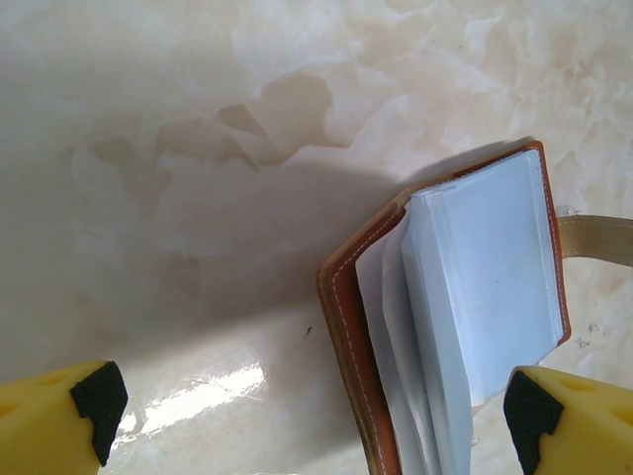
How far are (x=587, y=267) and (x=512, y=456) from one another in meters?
0.108

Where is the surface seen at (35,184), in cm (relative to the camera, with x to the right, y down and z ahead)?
(-7.0, -1.4, 9.8)

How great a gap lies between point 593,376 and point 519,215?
12.9 cm

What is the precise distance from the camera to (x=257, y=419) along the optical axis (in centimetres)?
13.1

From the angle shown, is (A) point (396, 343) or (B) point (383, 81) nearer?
(A) point (396, 343)

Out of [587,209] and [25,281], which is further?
[587,209]

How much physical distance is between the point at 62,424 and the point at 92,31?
9.4cm

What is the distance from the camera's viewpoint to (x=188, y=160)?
11.4 centimetres

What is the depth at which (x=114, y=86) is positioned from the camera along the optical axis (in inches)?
4.10

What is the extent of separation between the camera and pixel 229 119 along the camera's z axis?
0.389ft

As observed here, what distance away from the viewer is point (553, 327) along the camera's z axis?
18.4cm

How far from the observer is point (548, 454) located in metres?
0.078

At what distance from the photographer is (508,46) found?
0.552 feet

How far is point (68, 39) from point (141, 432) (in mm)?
111

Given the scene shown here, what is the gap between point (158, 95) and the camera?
10.9 cm

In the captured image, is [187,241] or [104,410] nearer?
[104,410]

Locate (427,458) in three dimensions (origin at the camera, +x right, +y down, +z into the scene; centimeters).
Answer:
(3.7, 6.8, 12.1)
